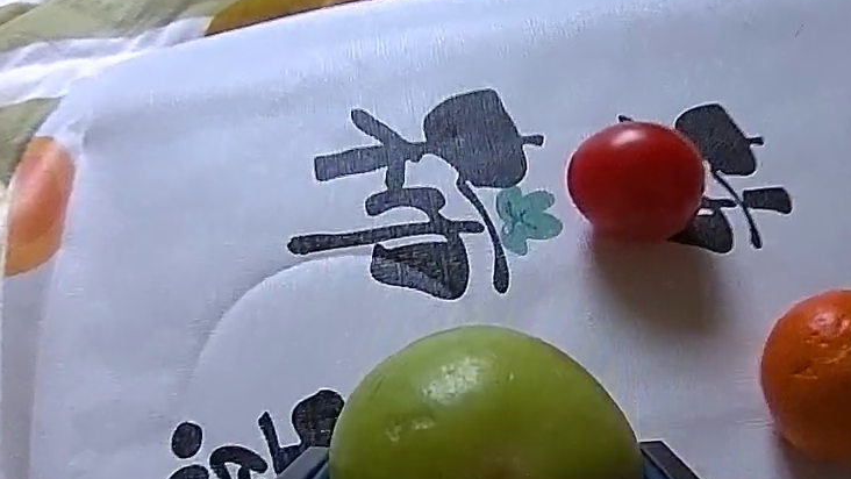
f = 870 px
which one is more distant the red cherry tomato located at (x=634, y=179) or the green fruit located at (x=486, y=472)
[1] the green fruit
[2] the red cherry tomato
-> 2
Would a 8 cm slot accommodate the red cherry tomato located at (x=634, y=179) widthwise?
[1] No
[2] Yes
-> 2
